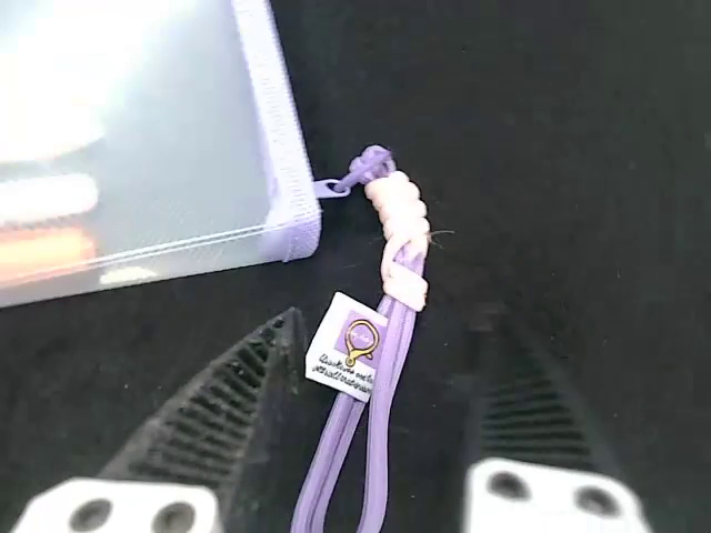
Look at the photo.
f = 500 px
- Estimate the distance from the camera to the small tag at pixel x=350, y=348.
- 0.167m
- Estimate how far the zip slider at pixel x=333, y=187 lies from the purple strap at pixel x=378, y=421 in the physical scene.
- 0.083m
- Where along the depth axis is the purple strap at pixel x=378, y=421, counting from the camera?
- 0.165m
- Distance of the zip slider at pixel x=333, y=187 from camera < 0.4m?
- yes
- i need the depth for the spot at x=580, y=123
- 0.217m
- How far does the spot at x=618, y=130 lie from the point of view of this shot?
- 0.222m
